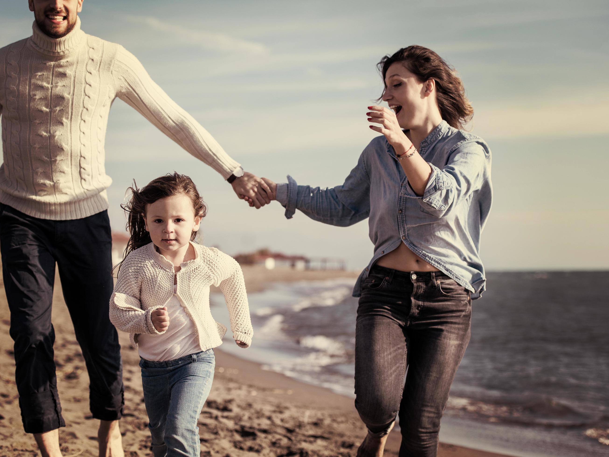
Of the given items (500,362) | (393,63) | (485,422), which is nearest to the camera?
(393,63)

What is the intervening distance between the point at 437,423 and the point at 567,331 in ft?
58.6

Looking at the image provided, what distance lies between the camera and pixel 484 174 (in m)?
2.88

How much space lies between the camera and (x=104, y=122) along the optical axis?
309 cm

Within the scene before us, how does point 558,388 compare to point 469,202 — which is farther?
point 558,388

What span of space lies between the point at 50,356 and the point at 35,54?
1.57 m

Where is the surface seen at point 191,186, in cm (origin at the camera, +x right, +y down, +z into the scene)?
(-53, -20, 265)

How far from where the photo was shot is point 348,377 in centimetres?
777

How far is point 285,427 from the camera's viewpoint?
15.5 feet

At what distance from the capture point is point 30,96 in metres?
2.88

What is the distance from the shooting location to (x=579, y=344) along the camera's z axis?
15653 mm

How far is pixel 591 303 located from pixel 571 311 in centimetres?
528

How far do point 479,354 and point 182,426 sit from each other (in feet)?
36.2

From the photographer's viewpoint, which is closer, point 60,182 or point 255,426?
point 60,182

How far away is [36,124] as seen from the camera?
114 inches

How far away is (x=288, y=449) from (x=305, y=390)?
2.53 meters

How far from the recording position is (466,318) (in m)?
2.86

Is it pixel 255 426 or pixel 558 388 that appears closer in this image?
pixel 255 426

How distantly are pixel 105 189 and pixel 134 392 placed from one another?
2753 millimetres

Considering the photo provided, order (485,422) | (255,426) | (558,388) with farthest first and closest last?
(558,388) → (485,422) → (255,426)

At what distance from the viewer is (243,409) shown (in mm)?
5111

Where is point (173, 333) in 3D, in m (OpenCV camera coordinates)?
(-0.58, 0.46, 2.51)

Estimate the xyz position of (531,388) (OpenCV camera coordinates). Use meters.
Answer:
(3.48, 2.45, 8.85)
